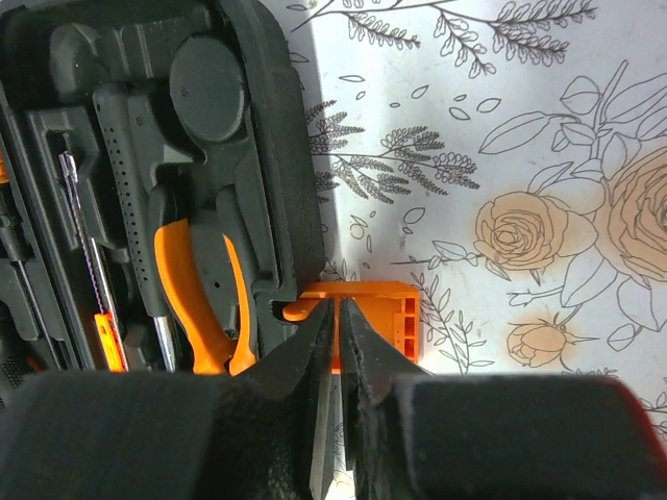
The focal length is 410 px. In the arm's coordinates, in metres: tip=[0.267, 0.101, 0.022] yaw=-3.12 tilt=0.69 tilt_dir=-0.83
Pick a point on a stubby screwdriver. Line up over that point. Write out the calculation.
Stubby screwdriver: pixel (17, 249)
Going straight down, the gripper lands at: (351, 291)
Offset right in the image ≈ -0.185 m
Offset up in the image ≈ -0.004 m
Image right, in the arm's axes = (cos(yaw), sin(yaw)) = (cos(-3.12), sin(-3.12)) = (-1.000, -0.022)
Image up, in the arm's axes = (-sin(yaw), cos(yaw)) = (0.022, -1.000)
Move = offset right * image right + offset up * image up = -0.185 * (-1.000, -0.022) + (-0.004) * (0.022, -1.000) = (0.185, 0.008) m
New position = tip + move = (0.267, 0.101) + (0.185, 0.008) = (0.452, 0.109) m
Length of the move = sqrt(0.185^2 + 0.008^2) = 0.185 m
Lined up to begin with (within 0.02 m)? 0.185 >= 0.02, so no
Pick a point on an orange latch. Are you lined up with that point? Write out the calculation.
Orange latch: pixel (388, 302)
Going straight down, the gripper lands at: (351, 291)
Offset right in the image ≈ 0.018 m
Offset up in the image ≈ 0.004 m
Image right, in the arm's axes = (cos(yaw), sin(yaw)) = (cos(-3.12), sin(-3.12)) = (-1.000, -0.022)
Image up, in the arm's axes = (-sin(yaw), cos(yaw)) = (0.022, -1.000)
Move = offset right * image right + offset up * image up = 0.018 * (-1.000, -0.022) + 0.004 * (0.022, -1.000) = (-0.018, -0.004) m
New position = tip + move = (0.267, 0.101) + (-0.018, -0.004) = (0.249, 0.097) m
Length of the move = sqrt((-0.018)^2 + (-0.004)^2) = 0.018 m
Lined up (within 0.02 m)? 0.018 < 0.02, so yes
